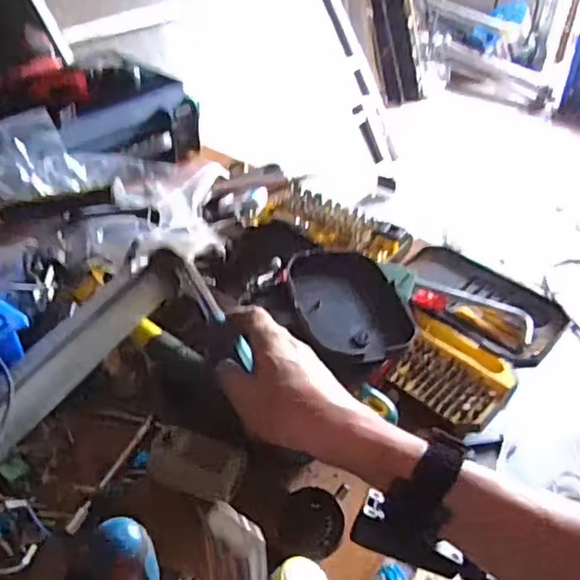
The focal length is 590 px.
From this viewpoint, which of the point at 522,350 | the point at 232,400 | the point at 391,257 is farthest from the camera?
the point at 391,257

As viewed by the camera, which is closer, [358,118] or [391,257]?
[391,257]

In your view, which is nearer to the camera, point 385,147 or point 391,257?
point 391,257

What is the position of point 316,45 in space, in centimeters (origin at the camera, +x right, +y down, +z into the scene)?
(11.1, -101.9, 247.5)

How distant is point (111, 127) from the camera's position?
0.810 m

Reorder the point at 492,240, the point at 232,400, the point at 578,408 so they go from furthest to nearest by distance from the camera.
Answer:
the point at 492,240
the point at 578,408
the point at 232,400

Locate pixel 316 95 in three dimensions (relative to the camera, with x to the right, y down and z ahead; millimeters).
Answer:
(112, -820, 2498)

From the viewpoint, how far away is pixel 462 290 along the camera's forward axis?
2.247 feet

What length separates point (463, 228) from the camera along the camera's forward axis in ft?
7.525

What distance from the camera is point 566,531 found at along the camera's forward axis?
0.317 meters

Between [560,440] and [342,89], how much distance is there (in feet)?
5.442

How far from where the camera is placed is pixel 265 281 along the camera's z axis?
2.059 feet

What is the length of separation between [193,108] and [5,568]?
2.209 feet

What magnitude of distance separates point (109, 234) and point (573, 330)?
1639 mm

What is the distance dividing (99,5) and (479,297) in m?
1.535

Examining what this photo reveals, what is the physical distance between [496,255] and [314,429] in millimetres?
1988

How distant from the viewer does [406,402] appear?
0.568 meters

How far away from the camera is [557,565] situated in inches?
12.75

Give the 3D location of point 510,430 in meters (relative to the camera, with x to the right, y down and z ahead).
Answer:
(0.548, 0.350, 1.476)

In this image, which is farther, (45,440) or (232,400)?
(45,440)

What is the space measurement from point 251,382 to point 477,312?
0.357 m

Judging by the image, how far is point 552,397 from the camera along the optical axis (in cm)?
156.3

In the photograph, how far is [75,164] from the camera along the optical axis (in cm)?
75.0
